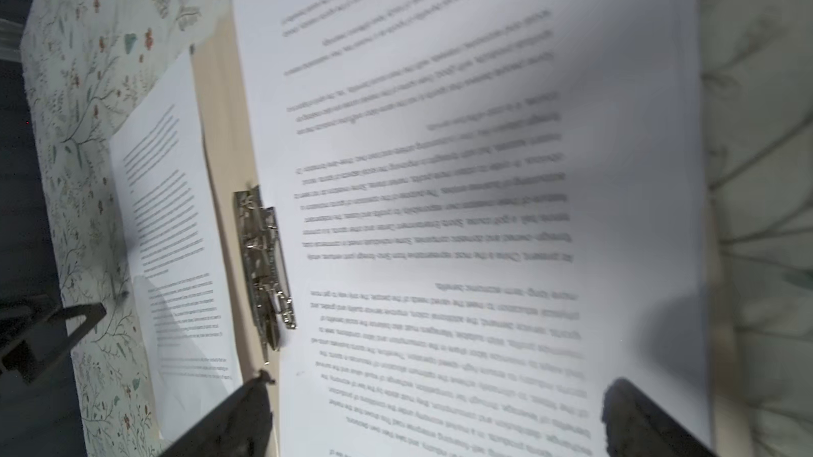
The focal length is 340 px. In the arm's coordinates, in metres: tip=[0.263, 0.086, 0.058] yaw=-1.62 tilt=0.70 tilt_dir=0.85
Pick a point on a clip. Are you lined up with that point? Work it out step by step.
Clip: pixel (264, 265)
Where the gripper would land, going straight down: (503, 334)
Error right in the image ≈ -0.160 m
Error up in the image ≈ 0.007 m
Image right, in the arm's axes = (cos(yaw), sin(yaw)) = (cos(-1.62), sin(-1.62)) = (-0.049, -0.999)
Image up, in the arm's axes = (-sin(yaw), cos(yaw)) = (0.999, -0.049)
Move = error right * image right + error up * image up = -0.160 * (-0.049, -0.999) + 0.007 * (0.999, -0.049) = (0.015, 0.159) m
Goal = tip + move = (0.263, 0.086) + (0.015, 0.159) = (0.278, 0.245) m
Length of the move = sqrt(0.015^2 + 0.159^2) = 0.160 m
Lined up (within 0.02 m)? 0.160 >= 0.02, so no
